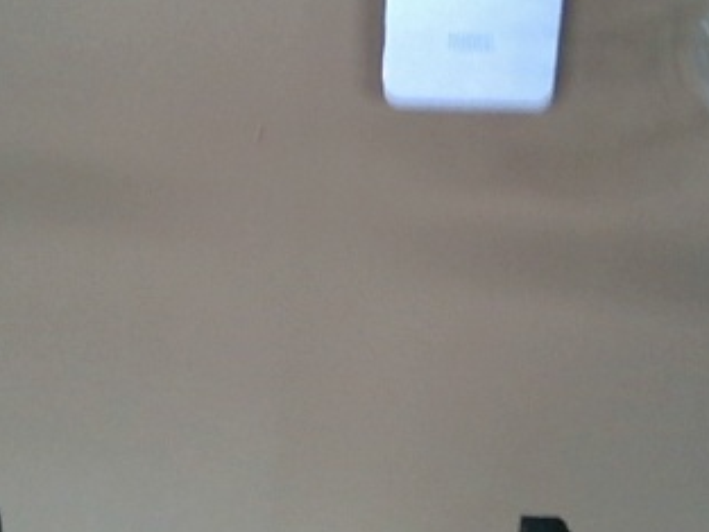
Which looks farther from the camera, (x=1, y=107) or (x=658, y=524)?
(x=658, y=524)

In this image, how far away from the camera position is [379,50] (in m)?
0.39

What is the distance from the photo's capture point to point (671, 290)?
0.43 metres

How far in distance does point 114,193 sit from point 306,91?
113 mm

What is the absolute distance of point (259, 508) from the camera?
1.707 feet

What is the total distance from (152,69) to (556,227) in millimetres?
206

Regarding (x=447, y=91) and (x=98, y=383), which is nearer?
(x=447, y=91)

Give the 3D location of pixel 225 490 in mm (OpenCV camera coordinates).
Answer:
(-76, 130, 517)

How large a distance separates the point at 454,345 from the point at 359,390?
5.8 centimetres

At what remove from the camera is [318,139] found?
415 millimetres

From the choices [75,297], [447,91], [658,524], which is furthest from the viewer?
[658,524]

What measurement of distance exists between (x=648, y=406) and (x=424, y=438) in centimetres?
11.9

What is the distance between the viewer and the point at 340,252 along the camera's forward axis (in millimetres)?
440

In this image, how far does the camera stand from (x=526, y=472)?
491mm

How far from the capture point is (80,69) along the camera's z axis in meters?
0.41

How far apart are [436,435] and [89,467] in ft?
0.67

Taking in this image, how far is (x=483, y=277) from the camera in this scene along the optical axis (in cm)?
44.0

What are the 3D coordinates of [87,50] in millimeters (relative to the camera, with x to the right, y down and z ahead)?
(-126, -102, 405)

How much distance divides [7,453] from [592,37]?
1.314 feet

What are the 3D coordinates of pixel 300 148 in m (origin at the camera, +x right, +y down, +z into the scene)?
(-0.026, -0.057, 0.418)

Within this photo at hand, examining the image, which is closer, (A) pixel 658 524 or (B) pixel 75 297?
(B) pixel 75 297

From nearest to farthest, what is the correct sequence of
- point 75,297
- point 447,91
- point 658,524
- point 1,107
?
point 447,91
point 1,107
point 75,297
point 658,524

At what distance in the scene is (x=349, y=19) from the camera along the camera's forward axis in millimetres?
388
